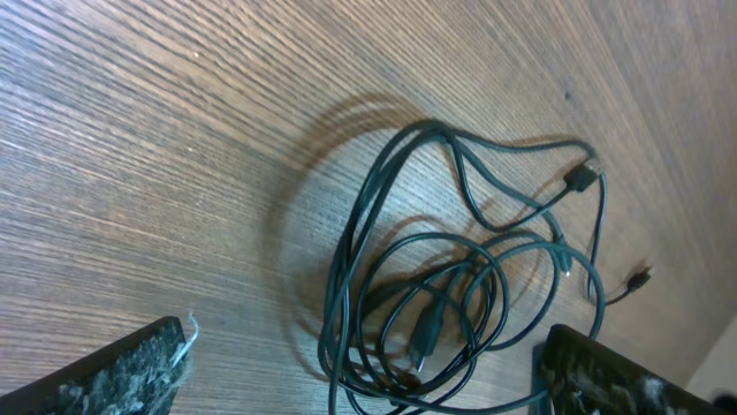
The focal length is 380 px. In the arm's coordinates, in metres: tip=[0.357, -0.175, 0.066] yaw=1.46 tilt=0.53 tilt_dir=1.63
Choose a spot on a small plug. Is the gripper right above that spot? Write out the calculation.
Small plug: at (428, 326)
Where the gripper would land: (274, 227)
Offset right in the image ≈ 0.089 m
Offset up in the image ≈ -0.087 m
Image right, in the arm's axes = (cos(yaw), sin(yaw)) = (cos(1.46), sin(1.46)) = (0.111, 0.994)
Image up, in the arm's axes = (-sin(yaw), cos(yaw)) = (-0.994, 0.111)
Move = offset right × image right + offset up × image up = 0.089 × (0.111, 0.994) + (-0.087) × (-0.994, 0.111) = (0.096, 0.079) m
New position = tip + move = (0.357, -0.175) + (0.096, 0.079) = (0.453, -0.096) m
Distance to move = √(0.096² + 0.079²) = 0.124 m
Lined up (within 0.02 m)? 0.124 ≥ 0.02, so no
